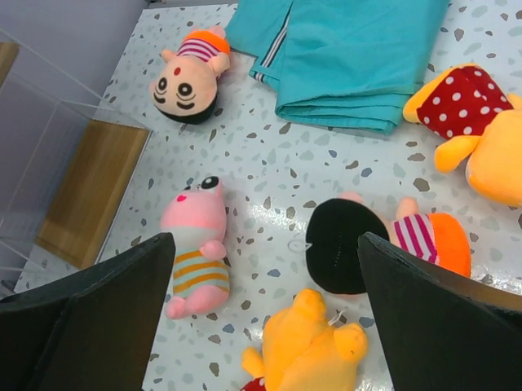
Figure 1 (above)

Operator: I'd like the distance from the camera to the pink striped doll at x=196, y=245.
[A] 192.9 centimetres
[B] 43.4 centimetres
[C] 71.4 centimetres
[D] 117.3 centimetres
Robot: [B] 43.4 centimetres
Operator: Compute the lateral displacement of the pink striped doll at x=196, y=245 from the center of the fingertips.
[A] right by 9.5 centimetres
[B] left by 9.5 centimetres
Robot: [B] left by 9.5 centimetres
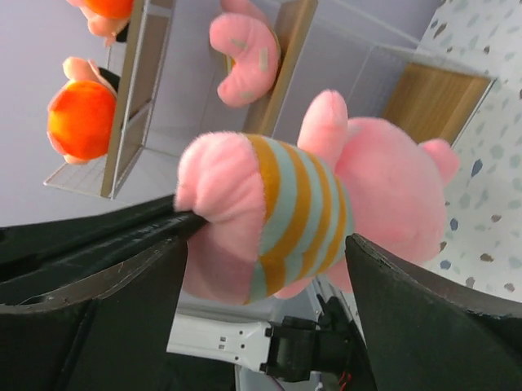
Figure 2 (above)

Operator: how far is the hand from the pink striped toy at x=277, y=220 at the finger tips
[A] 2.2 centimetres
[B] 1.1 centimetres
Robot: [B] 1.1 centimetres
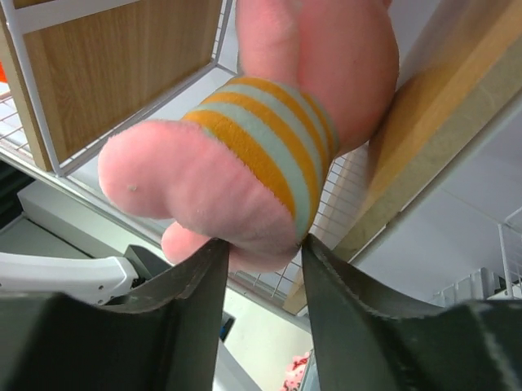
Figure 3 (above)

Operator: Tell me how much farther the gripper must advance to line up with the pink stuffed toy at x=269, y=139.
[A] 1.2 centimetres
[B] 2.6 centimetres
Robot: [A] 1.2 centimetres
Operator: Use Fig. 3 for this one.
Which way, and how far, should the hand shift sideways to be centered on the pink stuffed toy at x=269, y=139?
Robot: Right by 0.2 centimetres
